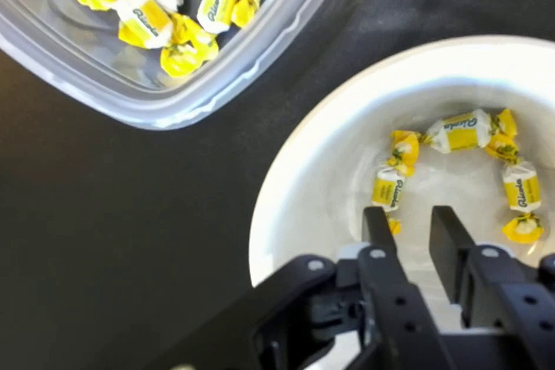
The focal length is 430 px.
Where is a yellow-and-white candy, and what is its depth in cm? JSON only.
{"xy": [521, 174], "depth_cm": 20.4}
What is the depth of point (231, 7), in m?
0.202
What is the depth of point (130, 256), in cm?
26.9
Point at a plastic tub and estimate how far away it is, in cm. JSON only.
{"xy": [55, 35], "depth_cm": 18.4}
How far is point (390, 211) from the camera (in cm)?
22.8
